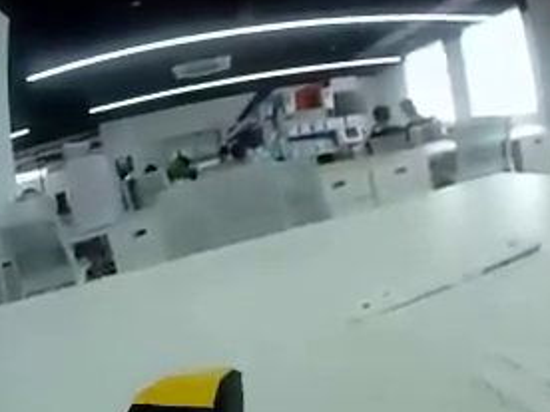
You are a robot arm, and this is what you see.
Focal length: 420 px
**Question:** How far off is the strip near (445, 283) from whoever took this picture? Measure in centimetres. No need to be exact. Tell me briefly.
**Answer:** Looking through the camera, the strip near (445, 283) is about 47 cm away.

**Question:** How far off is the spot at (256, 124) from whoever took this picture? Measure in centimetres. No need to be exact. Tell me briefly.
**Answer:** Looking through the camera, the spot at (256, 124) is about 543 cm away.

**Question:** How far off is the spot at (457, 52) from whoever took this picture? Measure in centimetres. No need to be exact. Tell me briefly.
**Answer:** Looking through the camera, the spot at (457, 52) is about 475 cm away.

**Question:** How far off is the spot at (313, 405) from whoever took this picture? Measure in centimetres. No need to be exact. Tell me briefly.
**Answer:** Looking through the camera, the spot at (313, 405) is about 31 cm away.

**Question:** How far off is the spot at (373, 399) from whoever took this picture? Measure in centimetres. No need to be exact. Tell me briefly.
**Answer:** Looking through the camera, the spot at (373, 399) is about 29 cm away.

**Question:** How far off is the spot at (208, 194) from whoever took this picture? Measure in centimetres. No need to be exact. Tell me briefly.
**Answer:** Looking through the camera, the spot at (208, 194) is about 115 cm away.

